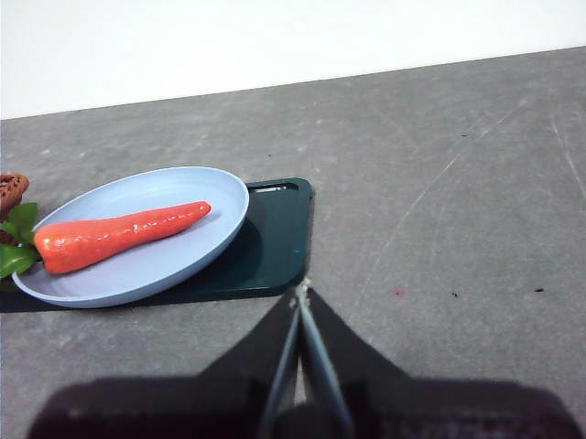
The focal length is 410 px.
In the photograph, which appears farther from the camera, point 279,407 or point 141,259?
point 141,259

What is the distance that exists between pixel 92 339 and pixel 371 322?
0.20 m

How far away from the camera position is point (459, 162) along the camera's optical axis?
1.378 feet

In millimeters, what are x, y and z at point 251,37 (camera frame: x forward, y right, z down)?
(705, -83, -307)

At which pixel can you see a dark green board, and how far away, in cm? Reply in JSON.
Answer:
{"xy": [270, 241], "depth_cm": 35.0}

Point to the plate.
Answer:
(166,265)

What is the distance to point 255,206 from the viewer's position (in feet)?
1.33

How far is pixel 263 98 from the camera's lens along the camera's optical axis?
69.6 cm

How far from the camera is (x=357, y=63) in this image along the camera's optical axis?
71.3 centimetres

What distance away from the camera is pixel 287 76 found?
73.6cm

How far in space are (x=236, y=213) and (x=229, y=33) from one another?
18.19 inches

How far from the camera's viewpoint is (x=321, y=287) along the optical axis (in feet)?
0.99

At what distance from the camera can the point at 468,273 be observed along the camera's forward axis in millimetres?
292

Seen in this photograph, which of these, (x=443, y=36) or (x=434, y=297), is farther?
(x=443, y=36)

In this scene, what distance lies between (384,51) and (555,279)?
0.53m

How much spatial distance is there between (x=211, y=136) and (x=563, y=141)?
429mm

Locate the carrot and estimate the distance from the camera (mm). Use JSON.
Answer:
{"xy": [120, 236], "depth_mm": 343}

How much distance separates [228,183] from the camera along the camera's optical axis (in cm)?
39.8

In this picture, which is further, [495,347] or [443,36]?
[443,36]

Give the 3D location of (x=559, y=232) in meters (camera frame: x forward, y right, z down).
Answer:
(0.311, 0.194, 0.011)
